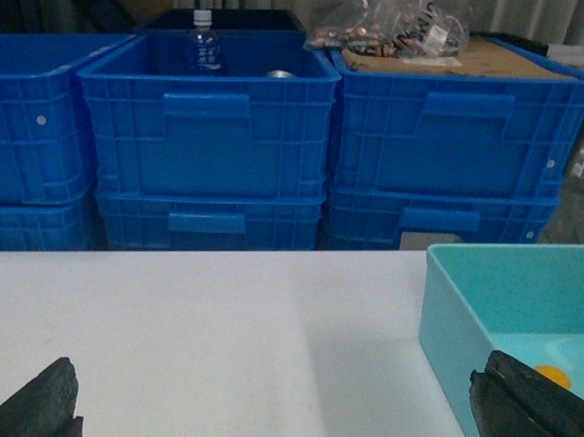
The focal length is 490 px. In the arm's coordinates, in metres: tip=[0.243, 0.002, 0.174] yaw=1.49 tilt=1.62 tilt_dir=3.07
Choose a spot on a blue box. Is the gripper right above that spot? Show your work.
Blue box: pixel (446, 316)
Going straight down, the gripper lands: below the picture
Gap right in the picture ≈ 0.164 m
Gap up in the picture ≈ 0.260 m
Picture right, in the arm's axes = (cos(yaw), sin(yaw)) = (cos(1.49), sin(1.49)) = (0.081, 0.997)
Picture up, in the arm's axes = (-sin(yaw), cos(yaw)) = (-0.997, 0.081)
Move = gap right × picture right + gap up × picture up = 0.164 × (0.081, 0.997) + 0.260 × (-0.997, 0.081) = (-0.246, 0.185) m
New position = tip + move = (0.243, 0.002) + (-0.246, 0.185) = (-0.003, 0.187) m
Distance to move = √((-0.246)² + 0.185²) = 0.308 m
Lined up (within 0.02 m)? 0.308 ≥ 0.02, so no
